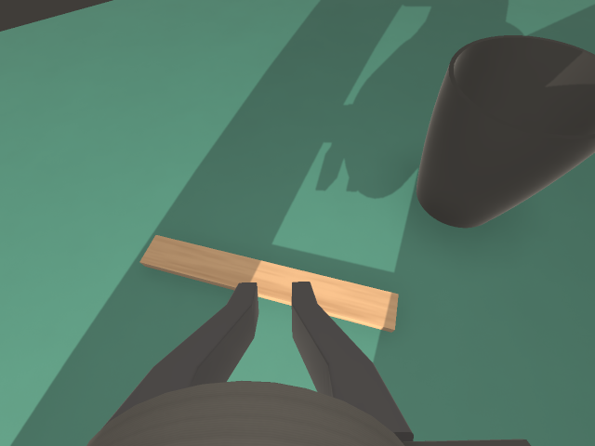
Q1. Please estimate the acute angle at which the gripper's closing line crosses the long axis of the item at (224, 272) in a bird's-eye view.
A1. about 16°

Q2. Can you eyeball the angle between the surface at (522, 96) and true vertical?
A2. about 6°

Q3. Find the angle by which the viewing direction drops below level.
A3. about 59°

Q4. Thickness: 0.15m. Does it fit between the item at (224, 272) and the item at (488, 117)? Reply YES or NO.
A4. NO

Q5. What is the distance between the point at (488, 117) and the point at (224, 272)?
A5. about 0.18m

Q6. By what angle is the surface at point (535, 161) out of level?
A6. about 86°

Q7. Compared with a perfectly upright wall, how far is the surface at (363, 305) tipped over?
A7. about 90°

